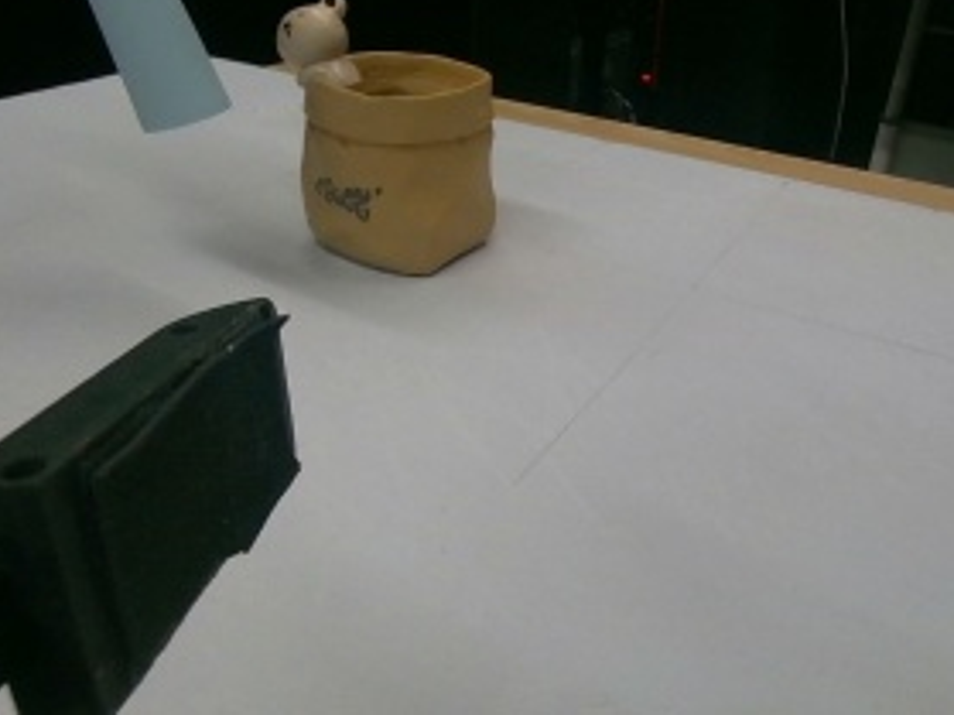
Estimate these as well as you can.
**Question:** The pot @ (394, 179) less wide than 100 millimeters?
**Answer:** Yes

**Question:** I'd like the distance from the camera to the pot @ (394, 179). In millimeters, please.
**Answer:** 295 millimeters

